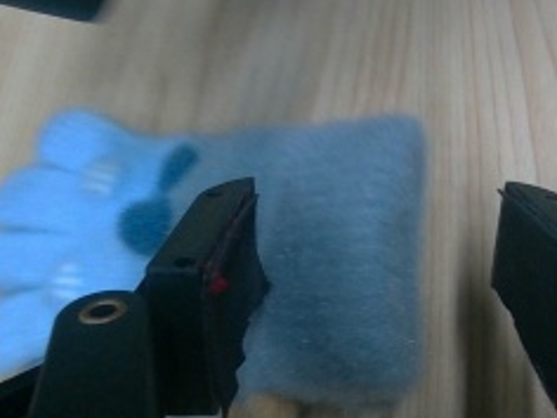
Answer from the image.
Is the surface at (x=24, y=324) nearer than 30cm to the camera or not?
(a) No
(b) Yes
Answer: b
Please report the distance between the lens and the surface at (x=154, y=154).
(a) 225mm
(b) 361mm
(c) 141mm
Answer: c
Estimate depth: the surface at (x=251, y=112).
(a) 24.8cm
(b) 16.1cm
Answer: b
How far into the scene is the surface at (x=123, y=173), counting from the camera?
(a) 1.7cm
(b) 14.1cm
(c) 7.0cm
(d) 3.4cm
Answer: b
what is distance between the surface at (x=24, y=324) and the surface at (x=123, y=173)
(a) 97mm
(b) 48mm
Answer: b
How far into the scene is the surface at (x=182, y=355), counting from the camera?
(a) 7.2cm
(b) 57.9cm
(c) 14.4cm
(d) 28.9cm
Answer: a
